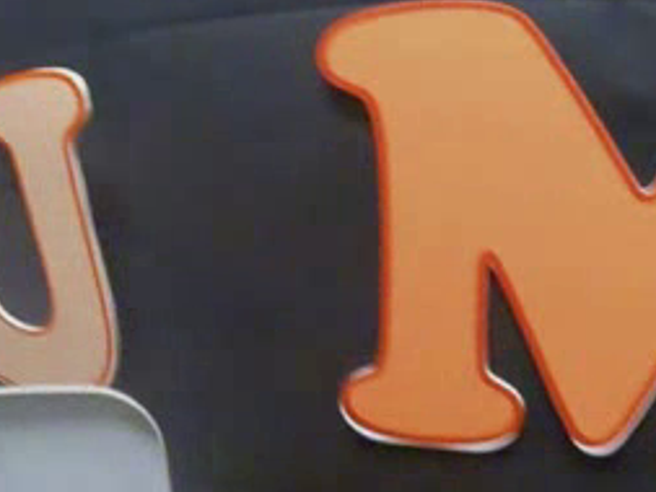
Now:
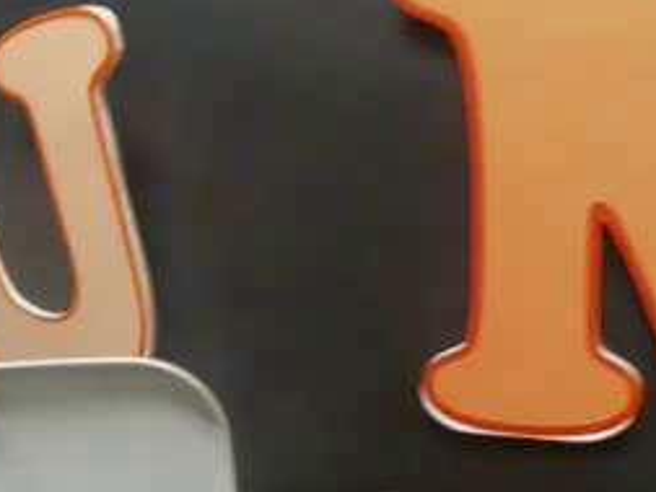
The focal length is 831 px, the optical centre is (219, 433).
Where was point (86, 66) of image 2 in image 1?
[60, 121]
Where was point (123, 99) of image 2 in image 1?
[91, 150]
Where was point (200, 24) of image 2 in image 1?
[160, 82]
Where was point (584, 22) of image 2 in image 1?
[479, 94]
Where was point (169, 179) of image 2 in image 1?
[131, 218]
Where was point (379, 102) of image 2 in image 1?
[310, 154]
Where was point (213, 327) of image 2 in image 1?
[169, 344]
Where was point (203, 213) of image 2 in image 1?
[159, 249]
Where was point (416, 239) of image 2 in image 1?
[335, 277]
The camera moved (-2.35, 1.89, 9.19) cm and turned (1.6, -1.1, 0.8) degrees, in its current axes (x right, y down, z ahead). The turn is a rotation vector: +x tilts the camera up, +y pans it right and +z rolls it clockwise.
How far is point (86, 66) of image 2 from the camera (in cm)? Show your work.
In image 1: (60, 121)
Lens distortion: too large to triangulate
Estimated depth ≈ 47.6 cm
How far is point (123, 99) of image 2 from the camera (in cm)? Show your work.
In image 1: (91, 150)
Lens distortion: too large to triangulate
Estimated depth ≈ 48.1 cm
